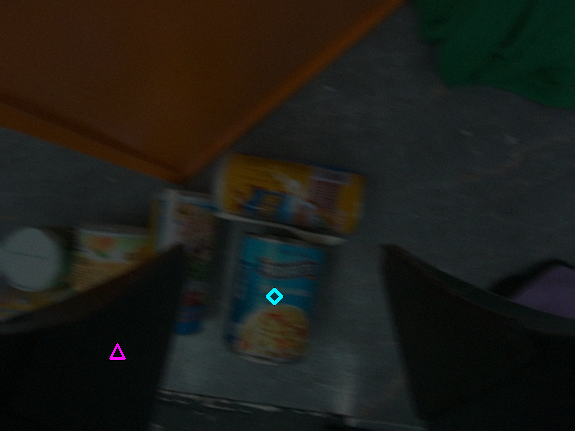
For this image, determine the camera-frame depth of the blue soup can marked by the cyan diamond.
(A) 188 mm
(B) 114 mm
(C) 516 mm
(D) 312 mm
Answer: D
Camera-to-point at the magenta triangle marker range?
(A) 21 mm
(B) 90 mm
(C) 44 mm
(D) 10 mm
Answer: B
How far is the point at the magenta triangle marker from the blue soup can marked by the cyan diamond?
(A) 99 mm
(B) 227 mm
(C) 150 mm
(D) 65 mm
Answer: B
